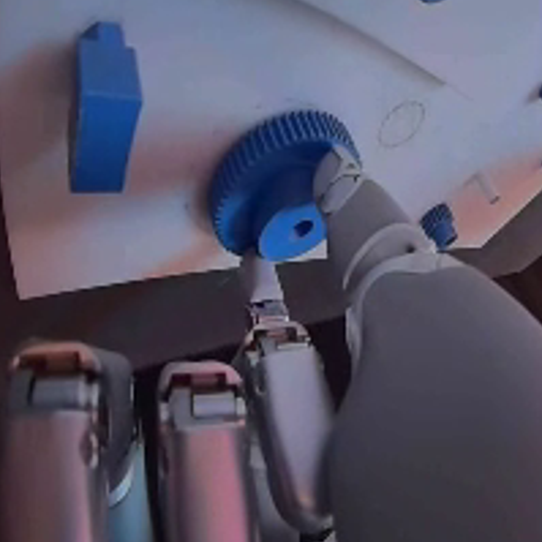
Nearer to camera: the surface at 167,110, or the surface at 477,197?
the surface at 167,110
How far do you reckon the surface at 167,110 is from the gear @ 276,183?
approximately 4.1 centimetres
i need the depth for the surface at 107,325
approximately 18.0 centimetres
